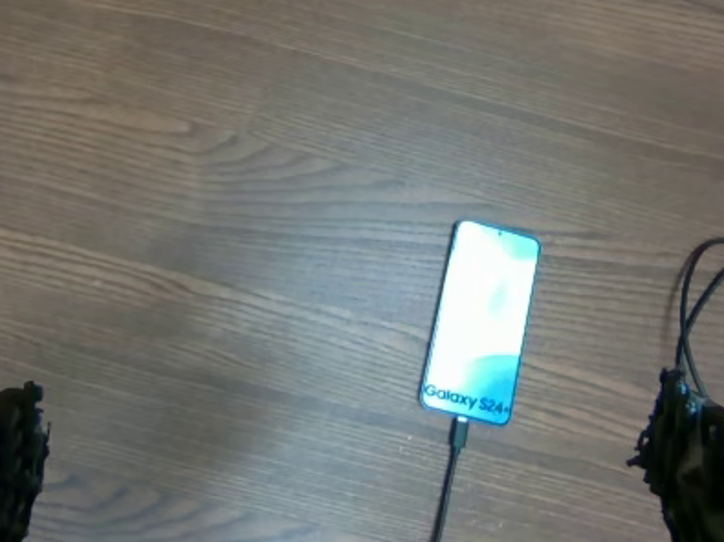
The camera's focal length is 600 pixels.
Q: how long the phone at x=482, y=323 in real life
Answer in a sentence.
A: It's 155 mm long.
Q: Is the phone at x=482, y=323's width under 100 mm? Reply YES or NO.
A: YES
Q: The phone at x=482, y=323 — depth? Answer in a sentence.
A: It's about 489 mm away.
